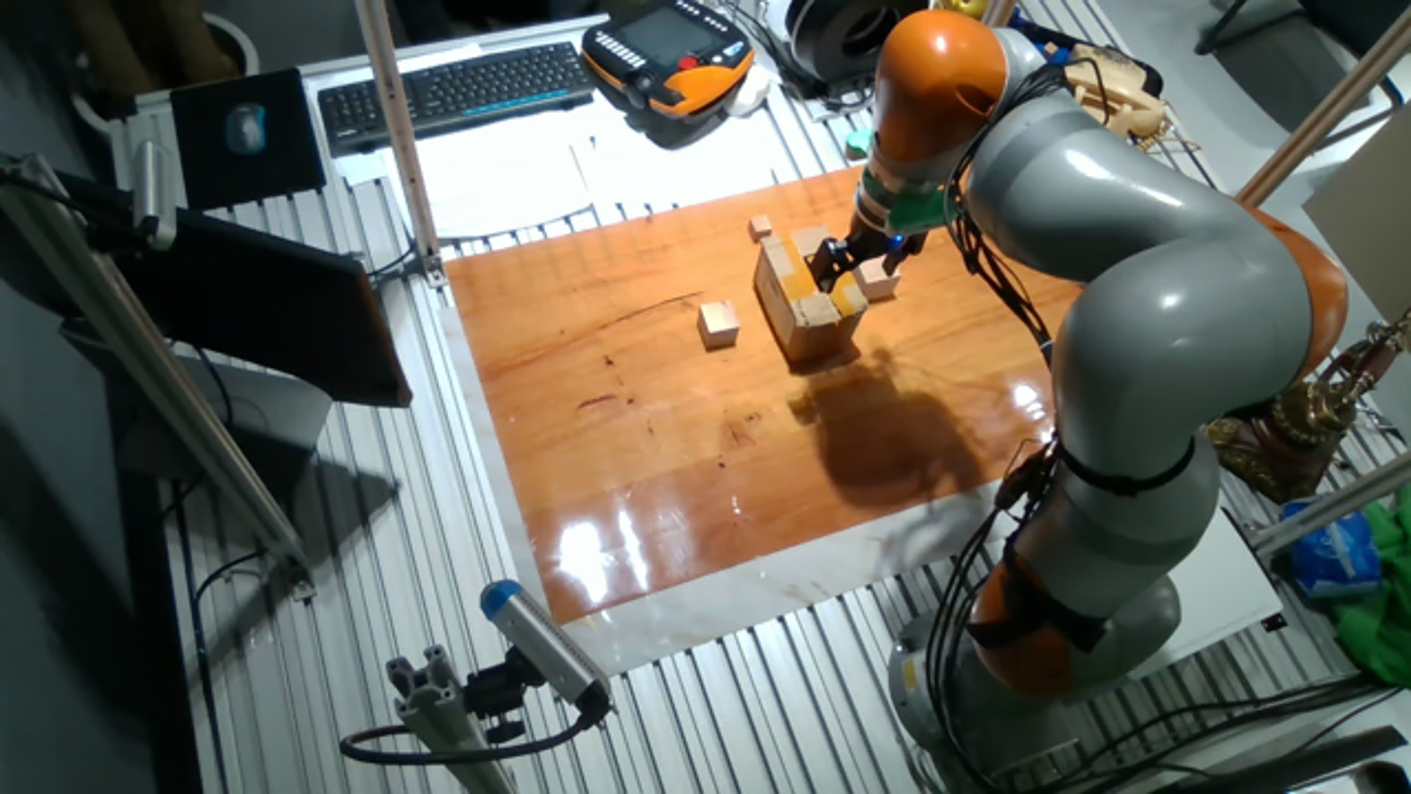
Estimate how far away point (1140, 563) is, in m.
0.86
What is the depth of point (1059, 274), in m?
0.87
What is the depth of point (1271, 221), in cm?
76.8
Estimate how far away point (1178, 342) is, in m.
0.69
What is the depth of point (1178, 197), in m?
0.80
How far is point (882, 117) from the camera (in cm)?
104.2
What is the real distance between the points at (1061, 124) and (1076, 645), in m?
0.47
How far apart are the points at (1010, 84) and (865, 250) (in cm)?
31.1
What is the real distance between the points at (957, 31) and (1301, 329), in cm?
42.8
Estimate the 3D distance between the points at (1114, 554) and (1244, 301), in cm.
26.0
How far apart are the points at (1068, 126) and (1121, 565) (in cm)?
37.9
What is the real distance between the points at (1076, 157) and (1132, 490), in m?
0.28
